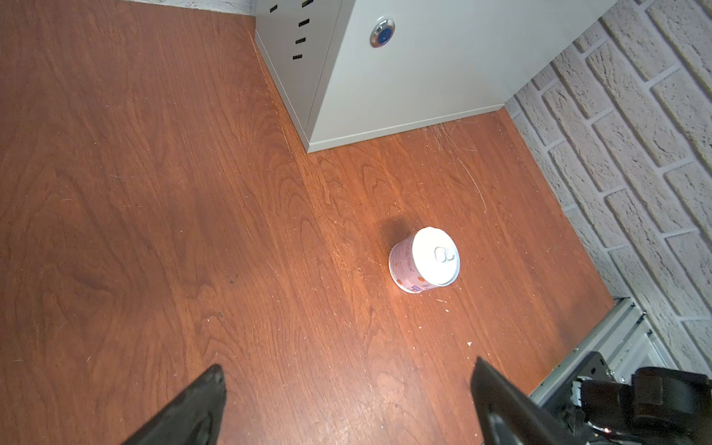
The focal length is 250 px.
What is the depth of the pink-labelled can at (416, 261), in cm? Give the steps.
Actual size ≈ 9.6 cm
Edge pixels: (389, 268), (457, 251)
Size in the image = √((457 − 389)² + (268 − 251)²) = 70 px
Distance = focal length × actual size / size in the image = 250 × 9.6 / 70 = 34.3 cm
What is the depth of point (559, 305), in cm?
47.9
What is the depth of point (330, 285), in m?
0.33
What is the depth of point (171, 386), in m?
0.24
